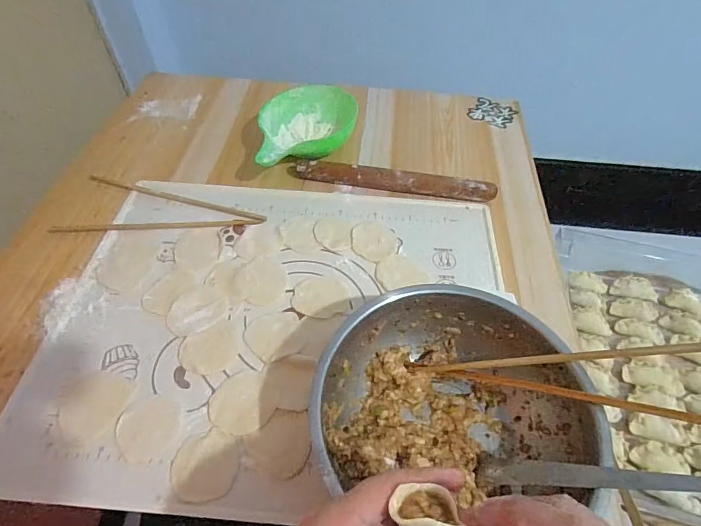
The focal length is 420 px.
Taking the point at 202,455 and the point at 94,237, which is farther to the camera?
the point at 94,237

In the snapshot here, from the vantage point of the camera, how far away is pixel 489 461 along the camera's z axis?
0.371 m

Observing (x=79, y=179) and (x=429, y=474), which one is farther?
(x=79, y=179)

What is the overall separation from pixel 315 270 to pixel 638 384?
0.421m

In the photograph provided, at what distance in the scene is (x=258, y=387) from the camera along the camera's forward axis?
1.361 ft

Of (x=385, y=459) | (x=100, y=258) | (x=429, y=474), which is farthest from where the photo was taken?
(x=100, y=258)

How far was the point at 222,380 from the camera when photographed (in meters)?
0.421

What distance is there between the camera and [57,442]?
0.380 meters

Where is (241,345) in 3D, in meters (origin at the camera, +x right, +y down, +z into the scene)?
(-0.116, 0.087, 0.443)

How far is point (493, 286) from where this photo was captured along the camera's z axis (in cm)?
50.2

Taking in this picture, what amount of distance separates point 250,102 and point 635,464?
0.749 metres

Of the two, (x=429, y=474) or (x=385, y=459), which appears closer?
(x=429, y=474)

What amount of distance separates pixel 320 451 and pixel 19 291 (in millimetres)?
413

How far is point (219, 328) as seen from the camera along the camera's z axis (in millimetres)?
455

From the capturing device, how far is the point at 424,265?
0.519 m

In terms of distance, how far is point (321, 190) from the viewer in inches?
23.72

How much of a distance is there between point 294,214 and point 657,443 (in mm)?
505

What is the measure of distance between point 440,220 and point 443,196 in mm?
41

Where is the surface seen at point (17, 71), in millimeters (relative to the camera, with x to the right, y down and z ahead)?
(-656, -379, 822)

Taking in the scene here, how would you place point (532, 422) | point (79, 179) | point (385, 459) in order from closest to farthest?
point (385, 459) < point (532, 422) < point (79, 179)

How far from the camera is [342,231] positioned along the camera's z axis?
1.784 ft

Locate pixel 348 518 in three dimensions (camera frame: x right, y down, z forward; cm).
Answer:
(-0.1, 13.0, 21.2)

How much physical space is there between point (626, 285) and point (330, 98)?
0.523m
